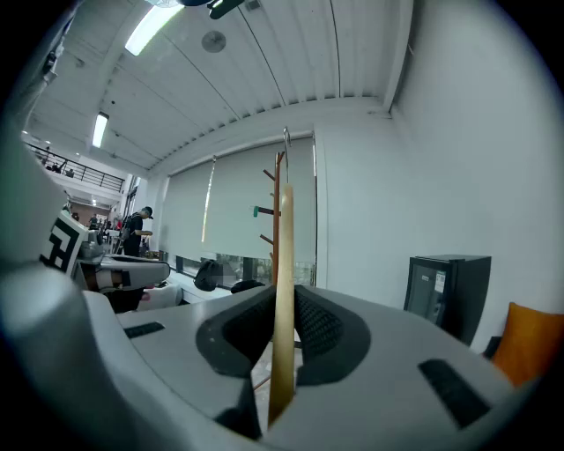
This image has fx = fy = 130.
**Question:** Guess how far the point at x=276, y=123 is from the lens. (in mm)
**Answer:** I'd estimate 1533 millimetres.

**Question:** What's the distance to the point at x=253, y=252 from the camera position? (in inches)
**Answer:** Approximately 63.3 inches.

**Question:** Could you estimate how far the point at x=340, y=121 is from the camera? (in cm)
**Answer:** Maybe 130.7 centimetres.

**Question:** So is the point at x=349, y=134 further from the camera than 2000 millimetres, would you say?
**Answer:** no

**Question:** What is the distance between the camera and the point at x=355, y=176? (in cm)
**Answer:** Approximately 118.5 centimetres.

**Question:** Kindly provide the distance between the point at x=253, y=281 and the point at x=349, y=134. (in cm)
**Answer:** Best guess: 201.5 centimetres.

